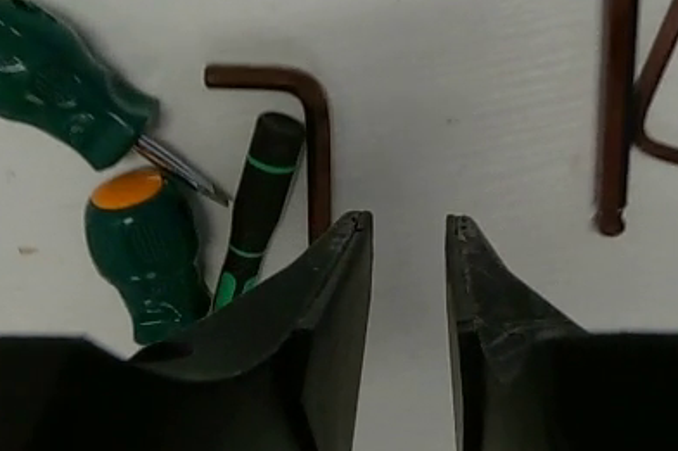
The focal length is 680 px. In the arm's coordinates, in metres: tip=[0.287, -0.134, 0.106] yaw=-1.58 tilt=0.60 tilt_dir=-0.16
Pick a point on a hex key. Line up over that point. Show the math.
Hex key: pixel (223, 76)
Spot straight below the gripper: (392, 126)
Error right in the image ≈ -0.055 m
Error up in the image ≈ 0.019 m
Image right, in the arm's axes = (cos(yaw), sin(yaw)) = (cos(-1.58), sin(-1.58)) = (-0.009, -1.000)
Image up, in the arm's axes = (-sin(yaw), cos(yaw)) = (1.000, -0.009)
Move = error right × image right + error up × image up = -0.055 × (-0.009, -1.000) + 0.019 × (1.000, -0.009) = (0.019, 0.055) m
Goal = tip + move = (0.287, -0.134) + (0.019, 0.055) = (0.306, -0.079) m
Distance to move = √(0.019² + 0.055²) = 0.058 m
Lined up before the move (within 0.02 m)? 0.058 ≥ 0.02, so no
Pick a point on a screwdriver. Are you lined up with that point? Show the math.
Screwdriver: pixel (19, 61)
Spot straight below the gripper: (392, 126)
Error right in the image ≈ -0.107 m
Error up in the image ≈ 0.030 m
Image right, in the arm's axes = (cos(yaw), sin(yaw)) = (cos(-1.58), sin(-1.58)) = (-0.009, -1.000)
Image up, in the arm's axes = (-sin(yaw), cos(yaw)) = (1.000, -0.009)
Move = error right × image right + error up × image up = -0.107 × (-0.009, -1.000) + 0.030 × (1.000, -0.009) = (0.031, 0.107) m
Goal = tip + move = (0.287, -0.134) + (0.031, 0.107) = (0.318, -0.027) m
Distance to move = √(0.031² + 0.107²) = 0.111 m
Lined up (within 0.02 m)? 0.111 ≥ 0.02, so no
